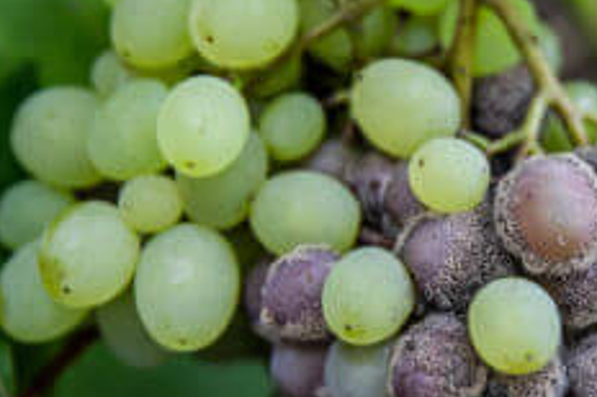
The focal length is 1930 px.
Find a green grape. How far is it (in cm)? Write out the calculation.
Position in the image: (186, 287)
Opposite edges: (181, 351), (194, 225)
Apparent size = √((194 - 181)² + (351 - 225)²) = 127 px
True size ≈ 1.7 cm
Depth = focal length × true size / apparent size = 1930 × 1.7 / 127 = 25.8 cm
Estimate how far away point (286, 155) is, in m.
0.269
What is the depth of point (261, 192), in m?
0.263
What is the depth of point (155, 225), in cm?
26.6
